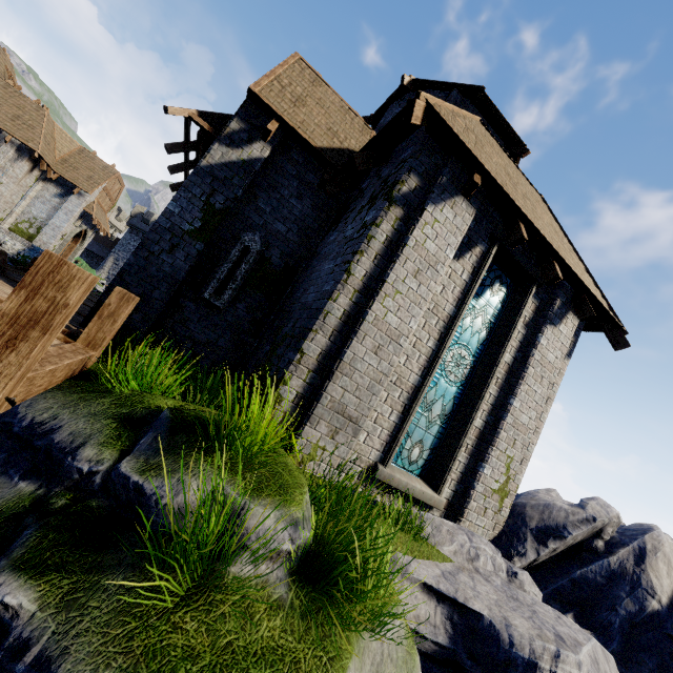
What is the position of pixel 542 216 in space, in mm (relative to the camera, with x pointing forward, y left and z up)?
(7887, -4818, 2822)

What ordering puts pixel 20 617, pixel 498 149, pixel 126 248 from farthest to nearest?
1. pixel 126 248
2. pixel 498 149
3. pixel 20 617

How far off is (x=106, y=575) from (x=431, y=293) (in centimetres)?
540

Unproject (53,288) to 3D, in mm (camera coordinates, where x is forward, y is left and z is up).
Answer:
(2568, 2163, 365)

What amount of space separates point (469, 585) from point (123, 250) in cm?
5513

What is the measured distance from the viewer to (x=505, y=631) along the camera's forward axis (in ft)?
12.8

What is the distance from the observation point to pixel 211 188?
7125 mm

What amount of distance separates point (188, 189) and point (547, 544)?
10409 millimetres

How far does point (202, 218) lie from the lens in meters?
7.07

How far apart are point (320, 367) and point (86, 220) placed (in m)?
32.1

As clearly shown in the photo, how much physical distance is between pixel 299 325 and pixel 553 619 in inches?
216

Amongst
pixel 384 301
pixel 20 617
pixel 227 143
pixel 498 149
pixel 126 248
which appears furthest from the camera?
pixel 126 248

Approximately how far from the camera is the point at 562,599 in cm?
663

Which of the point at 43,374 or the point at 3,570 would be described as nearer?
the point at 3,570

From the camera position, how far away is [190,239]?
23.0 feet

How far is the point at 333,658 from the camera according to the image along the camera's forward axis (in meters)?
2.38

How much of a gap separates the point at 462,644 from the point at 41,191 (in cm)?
3422

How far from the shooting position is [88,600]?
224cm

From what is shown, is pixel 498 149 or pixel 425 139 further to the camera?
pixel 498 149

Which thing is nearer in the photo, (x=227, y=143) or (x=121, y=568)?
(x=121, y=568)

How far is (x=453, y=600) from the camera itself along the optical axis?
164 inches

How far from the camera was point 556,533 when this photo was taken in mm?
7004

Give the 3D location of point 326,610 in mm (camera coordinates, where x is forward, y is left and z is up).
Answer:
(2629, 78, -2140)
